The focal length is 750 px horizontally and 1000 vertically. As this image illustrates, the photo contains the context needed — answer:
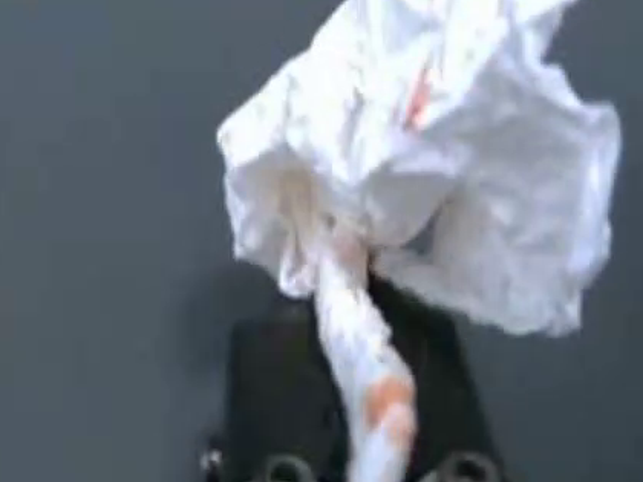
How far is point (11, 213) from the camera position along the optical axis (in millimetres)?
154

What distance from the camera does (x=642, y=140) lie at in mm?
146

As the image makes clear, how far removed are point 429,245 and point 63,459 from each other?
0.208 ft

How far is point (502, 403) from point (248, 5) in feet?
0.39

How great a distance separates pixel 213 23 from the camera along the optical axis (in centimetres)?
19.4

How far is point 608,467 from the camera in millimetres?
102

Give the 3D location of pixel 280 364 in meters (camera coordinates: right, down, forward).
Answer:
(-0.006, 0.014, 0.112)

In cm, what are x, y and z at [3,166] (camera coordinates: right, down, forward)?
(-7.2, -1.3, 16.3)

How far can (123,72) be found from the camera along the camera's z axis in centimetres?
18.4

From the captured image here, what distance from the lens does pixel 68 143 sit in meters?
0.17

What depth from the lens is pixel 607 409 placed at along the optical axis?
4.20 inches

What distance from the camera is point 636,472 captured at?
0.332ft

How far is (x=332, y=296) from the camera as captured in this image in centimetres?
11.4

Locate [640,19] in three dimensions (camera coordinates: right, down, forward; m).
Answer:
(0.070, -0.036, 0.172)
